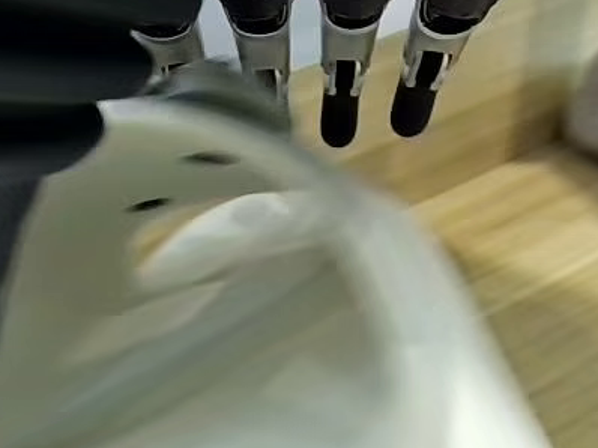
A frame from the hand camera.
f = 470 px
Find the depth of point <176, 170>.
11.7 cm

Find the depth of point <101, 11>.
4.7 cm

Find the depth of point <296, 302>.
12.6 cm

Find the depth of point <129, 217>.
13.1 cm

Find the depth of point <343, 349>.
11.6 cm

Find the depth of point <540, 375>.
12.8 cm

Estimate depth: point <53, 233>.
12.3 cm

